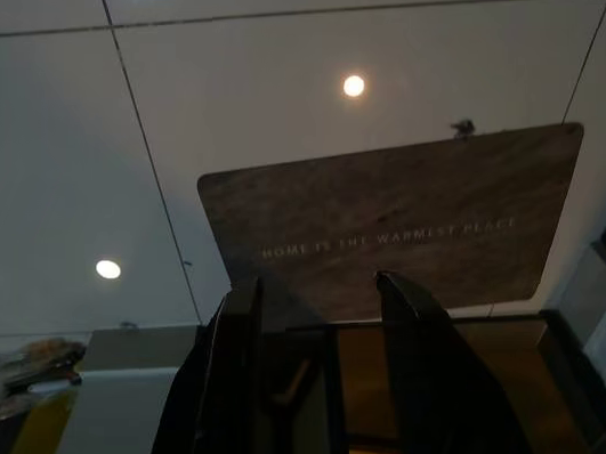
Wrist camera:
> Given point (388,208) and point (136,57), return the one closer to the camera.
The closer one is point (136,57).
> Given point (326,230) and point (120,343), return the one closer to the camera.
The closer one is point (326,230).
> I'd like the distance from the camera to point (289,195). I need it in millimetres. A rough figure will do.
Its depth is about 737 mm.
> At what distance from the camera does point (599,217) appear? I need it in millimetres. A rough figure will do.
I'd say 798 mm.
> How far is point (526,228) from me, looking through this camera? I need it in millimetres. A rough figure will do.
Somewhere near 803 mm.
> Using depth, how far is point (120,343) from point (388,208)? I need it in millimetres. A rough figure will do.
Roughly 605 mm.
